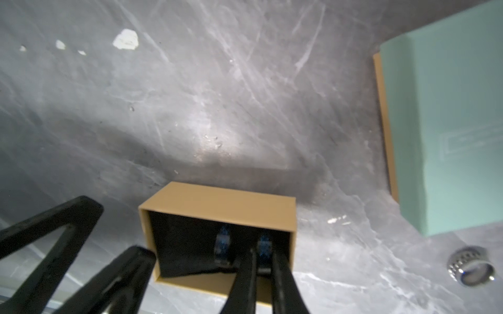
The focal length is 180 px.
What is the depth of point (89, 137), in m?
0.105
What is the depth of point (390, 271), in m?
0.120
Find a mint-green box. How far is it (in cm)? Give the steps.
Location: (449, 122)
Edge pixels: (438, 21), (438, 233)
Size in the image = 233 - 21 = 212 px
Physical size ~ 7.8 cm
Depth = focal length * physical size / size in the image = 180 * 7.8 / 212 = 6.6 cm
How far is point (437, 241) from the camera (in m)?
0.111
